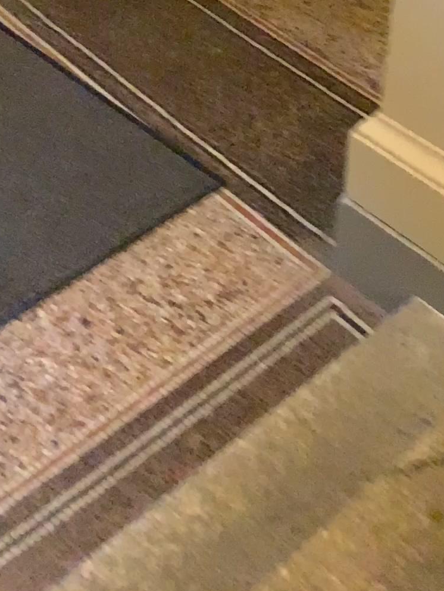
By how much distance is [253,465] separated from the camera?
205cm

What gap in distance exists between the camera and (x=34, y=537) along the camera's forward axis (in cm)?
210

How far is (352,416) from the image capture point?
6.95ft

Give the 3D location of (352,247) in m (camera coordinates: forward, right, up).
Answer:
(2.44, 0.34, 0.13)

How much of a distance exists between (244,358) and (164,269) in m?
0.38

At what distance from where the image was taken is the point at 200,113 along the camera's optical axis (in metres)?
3.07

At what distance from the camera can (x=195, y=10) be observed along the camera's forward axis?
348cm

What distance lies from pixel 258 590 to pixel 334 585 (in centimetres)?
16

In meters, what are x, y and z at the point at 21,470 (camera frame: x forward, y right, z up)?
(2.22, -0.45, -0.39)

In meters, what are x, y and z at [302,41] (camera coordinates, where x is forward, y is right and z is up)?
(3.32, 0.29, 0.90)

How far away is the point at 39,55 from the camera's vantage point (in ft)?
10.8

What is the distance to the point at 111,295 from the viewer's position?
2.56m

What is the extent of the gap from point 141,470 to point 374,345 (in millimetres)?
609

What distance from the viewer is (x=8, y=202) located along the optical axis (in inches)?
111

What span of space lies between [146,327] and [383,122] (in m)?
0.82

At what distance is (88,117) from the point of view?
10.0 feet
